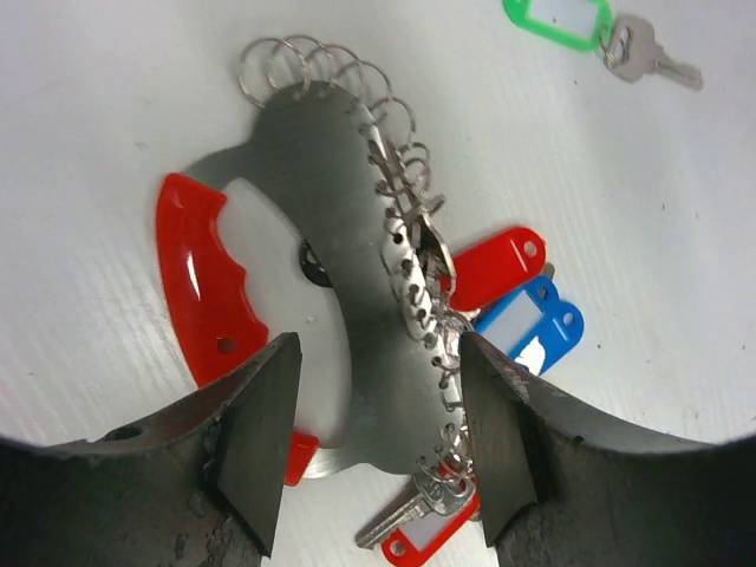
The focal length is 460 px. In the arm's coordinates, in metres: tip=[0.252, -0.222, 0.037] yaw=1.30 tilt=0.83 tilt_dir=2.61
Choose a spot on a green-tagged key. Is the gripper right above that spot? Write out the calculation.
Green-tagged key: pixel (575, 24)
Spot straight below the gripper: (361, 329)
Gap right in the picture: about 0.089 m
Gap up in the picture: about 0.120 m
Picture right, in the arm's axes = (cos(yaw), sin(yaw)) = (cos(1.30), sin(1.30)) = (0.267, 0.964)
Picture up, in the arm's axes = (-sin(yaw), cos(yaw)) = (-0.964, 0.267)
Move = gap right * picture right + gap up * picture up = 0.089 * (0.267, 0.964) + 0.120 * (-0.964, 0.267) = (-0.092, 0.118) m
Goal = tip + move = (0.252, -0.222) + (-0.092, 0.118) = (0.160, -0.104) m
Distance to move = sqrt((-0.092)^2 + 0.118^2) = 0.150 m
Lined up (within 0.02 m)? 0.150 >= 0.02, so no
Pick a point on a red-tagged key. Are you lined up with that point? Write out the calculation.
Red-tagged key: pixel (508, 259)
Spot straight below the gripper: (361, 329)
Gap right in the picture: about 0.059 m
Gap up in the picture: about 0.026 m
Picture right, in the arm's axes = (cos(yaw), sin(yaw)) = (cos(1.30), sin(1.30)) = (0.267, 0.964)
Picture up, in the arm's axes = (-sin(yaw), cos(yaw)) = (-0.964, 0.267)
Move = gap right * picture right + gap up * picture up = 0.059 * (0.267, 0.964) + 0.026 * (-0.964, 0.267) = (-0.009, 0.064) m
Goal = tip + move = (0.252, -0.222) + (-0.009, 0.064) = (0.243, -0.158) m
Distance to move = sqrt((-0.009)^2 + 0.064^2) = 0.065 m
Lined up (within 0.02 m)? 0.065 >= 0.02, so no
